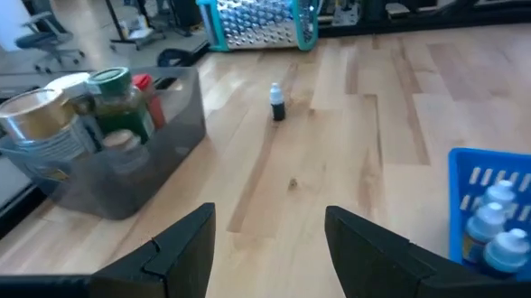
Operator: Which piece, left or right, would the white cap at (70, 82) land in if the picture were sliced top to bottom at a point between the white cap at (70, 82) and the small bottle at (486, 222)?
(A) left
(B) right
Robot: A
Operator: Suppose another picture is butted against this photo's left edge. Is the white cap at (70, 82) nearer that shared border than the opposite edge?
(A) yes
(B) no
Robot: A
Operator: Would a small leftward step of the gripper, as seen by the wrist camera, shrink its side-to-side gap to the small bottle at (486, 222)?
(A) no
(B) yes
Robot: A
